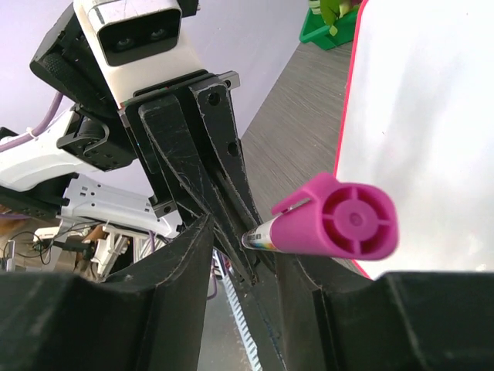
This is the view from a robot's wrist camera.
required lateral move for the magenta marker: Right.
